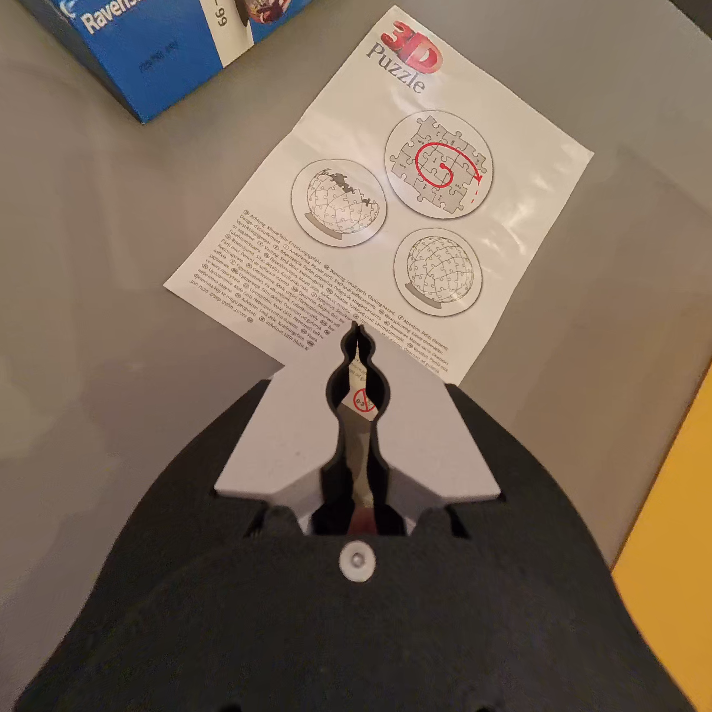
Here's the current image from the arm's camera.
The surface at (355, 483) has a depth from the camera of 15 centimeters.
The surface at (20, 247) has a depth from the camera of 14 centimeters.
The surface at (531, 211) has a depth from the camera of 17 centimeters.
The surface at (592, 142) has a depth from the camera of 18 centimeters.
